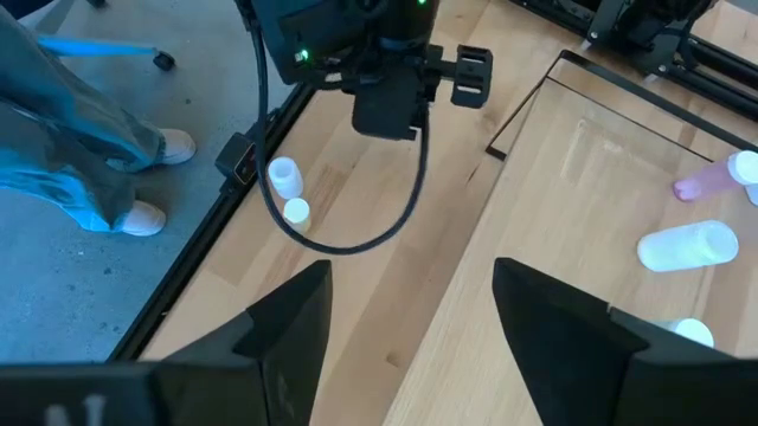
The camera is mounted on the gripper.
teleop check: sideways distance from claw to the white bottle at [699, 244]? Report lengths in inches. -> right 8.8
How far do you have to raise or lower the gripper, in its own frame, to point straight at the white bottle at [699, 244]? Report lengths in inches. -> down 2.5
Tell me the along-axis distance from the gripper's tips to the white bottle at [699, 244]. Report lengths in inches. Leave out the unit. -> 6.2
